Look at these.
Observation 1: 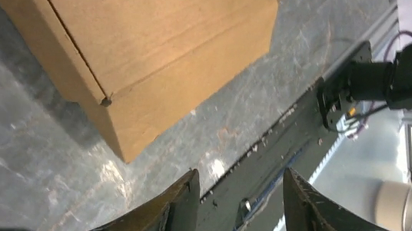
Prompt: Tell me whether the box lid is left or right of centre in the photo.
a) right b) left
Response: b)

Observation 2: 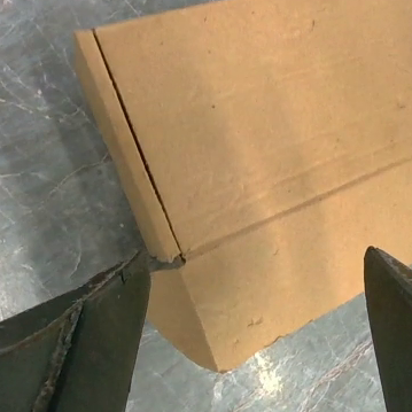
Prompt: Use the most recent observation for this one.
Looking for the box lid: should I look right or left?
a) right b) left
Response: a)

